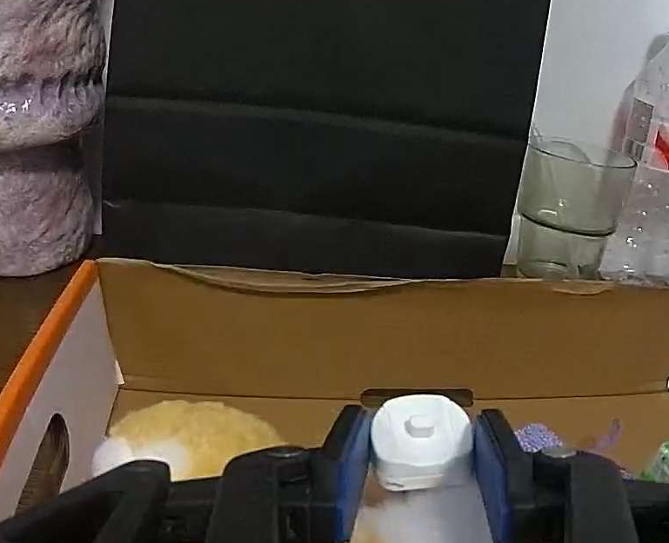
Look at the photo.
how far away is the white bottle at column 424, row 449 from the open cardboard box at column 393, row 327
roughly 18.4 cm
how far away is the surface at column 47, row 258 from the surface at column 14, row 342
roughly 9.0 cm
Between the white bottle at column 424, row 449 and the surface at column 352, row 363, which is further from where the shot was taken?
the surface at column 352, row 363
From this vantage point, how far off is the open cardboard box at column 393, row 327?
roughly 31.2 cm
